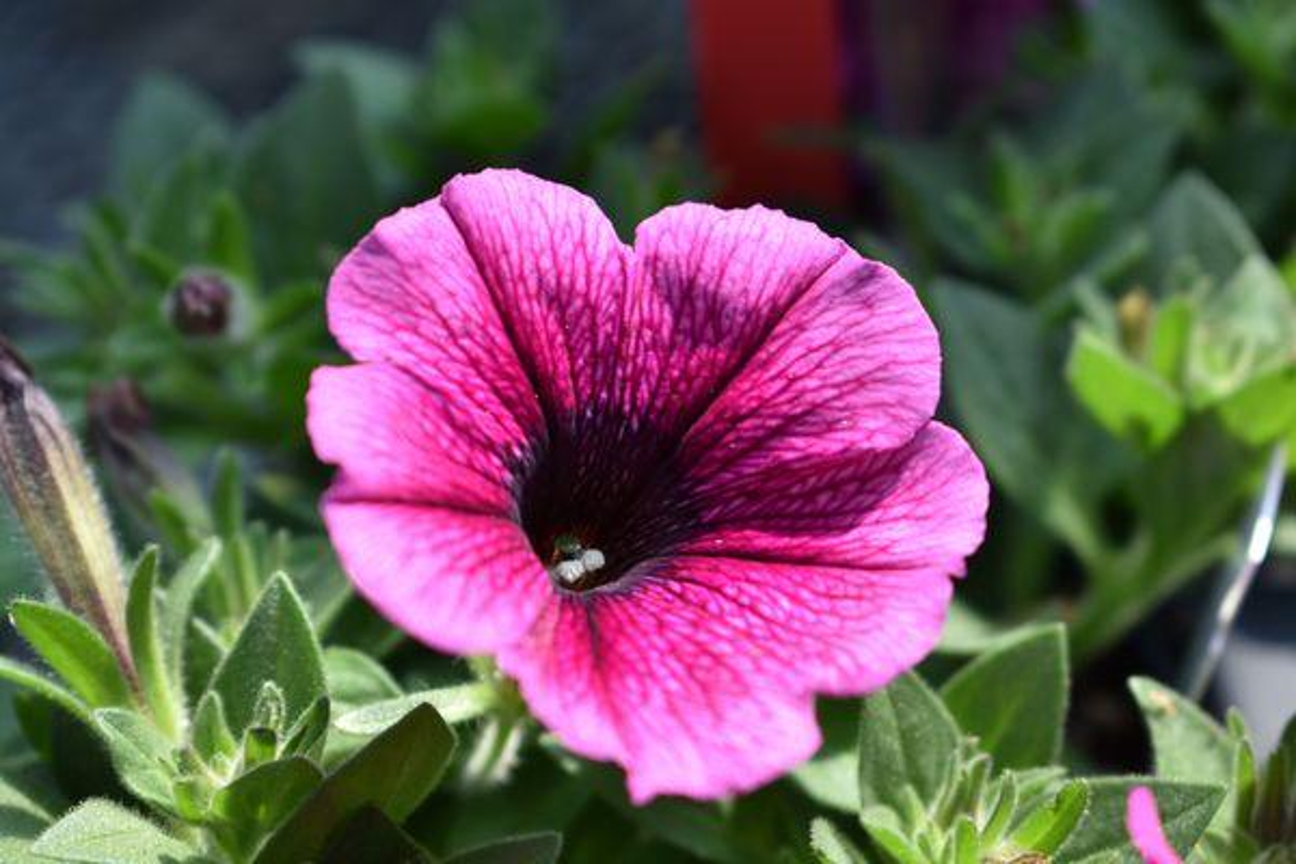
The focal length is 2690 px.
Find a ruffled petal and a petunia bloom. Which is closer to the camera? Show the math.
Ruffled petal: pixel (720, 666), depth ≈ 25.6 cm
Petunia bloom: pixel (646, 469), depth ≈ 28.8 cm
Depths: 25.6 < 28.8
Answer: ruffled petal
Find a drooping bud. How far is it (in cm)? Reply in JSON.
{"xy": [137, 454], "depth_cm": 32.9}
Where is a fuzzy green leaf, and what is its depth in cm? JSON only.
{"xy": [150, 644], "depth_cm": 29.0}
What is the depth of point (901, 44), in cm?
46.9
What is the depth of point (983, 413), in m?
0.372
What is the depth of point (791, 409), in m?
0.277
